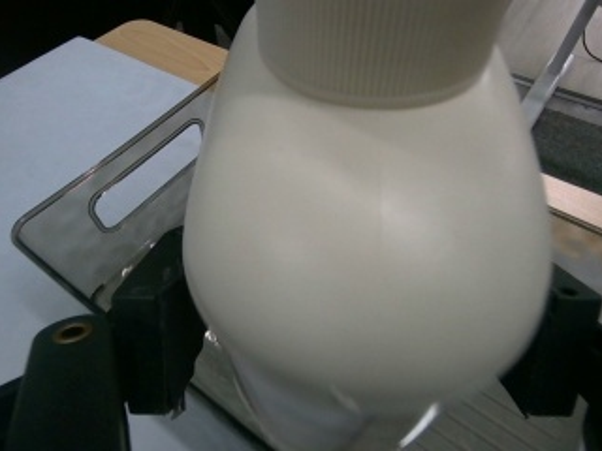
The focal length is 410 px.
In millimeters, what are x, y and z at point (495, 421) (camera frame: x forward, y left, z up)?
(202, -96, -97)

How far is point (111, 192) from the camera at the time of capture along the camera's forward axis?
11.59 inches

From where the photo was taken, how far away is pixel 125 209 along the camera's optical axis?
0.936 ft

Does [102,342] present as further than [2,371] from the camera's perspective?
No

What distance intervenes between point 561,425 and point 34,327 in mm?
286

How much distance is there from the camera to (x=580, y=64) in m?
1.426

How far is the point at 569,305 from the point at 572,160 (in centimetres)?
133.3

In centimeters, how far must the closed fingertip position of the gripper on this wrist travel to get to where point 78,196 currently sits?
15.0

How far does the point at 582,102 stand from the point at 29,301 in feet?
5.163

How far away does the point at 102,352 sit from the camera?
0.201 ft

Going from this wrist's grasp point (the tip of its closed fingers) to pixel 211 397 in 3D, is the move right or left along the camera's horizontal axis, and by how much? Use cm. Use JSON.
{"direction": "left", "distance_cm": 5.4}

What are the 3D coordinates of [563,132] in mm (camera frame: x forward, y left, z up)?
(1236, -793, 282)

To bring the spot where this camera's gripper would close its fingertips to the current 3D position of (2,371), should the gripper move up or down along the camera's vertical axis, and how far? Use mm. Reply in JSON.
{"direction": "down", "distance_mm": 73}

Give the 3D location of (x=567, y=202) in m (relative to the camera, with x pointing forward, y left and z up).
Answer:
(0.304, -0.198, 0.017)

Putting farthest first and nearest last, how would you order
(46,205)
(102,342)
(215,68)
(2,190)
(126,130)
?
(215,68), (126,130), (2,190), (46,205), (102,342)

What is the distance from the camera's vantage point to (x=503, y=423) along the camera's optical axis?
0.201m

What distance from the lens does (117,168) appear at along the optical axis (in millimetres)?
213

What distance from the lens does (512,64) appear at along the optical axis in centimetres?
142.3

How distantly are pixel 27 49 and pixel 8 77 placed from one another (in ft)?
3.209

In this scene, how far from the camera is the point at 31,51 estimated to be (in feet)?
3.786

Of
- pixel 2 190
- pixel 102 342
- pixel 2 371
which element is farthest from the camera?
pixel 2 190

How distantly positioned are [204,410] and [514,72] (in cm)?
155.6

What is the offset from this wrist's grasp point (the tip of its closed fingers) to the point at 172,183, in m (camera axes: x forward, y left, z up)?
(0.146, 0.089, 0.033)

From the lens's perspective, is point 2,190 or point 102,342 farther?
point 2,190

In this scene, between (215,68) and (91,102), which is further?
(215,68)

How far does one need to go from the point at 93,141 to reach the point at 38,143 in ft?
0.147

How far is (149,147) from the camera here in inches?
8.84
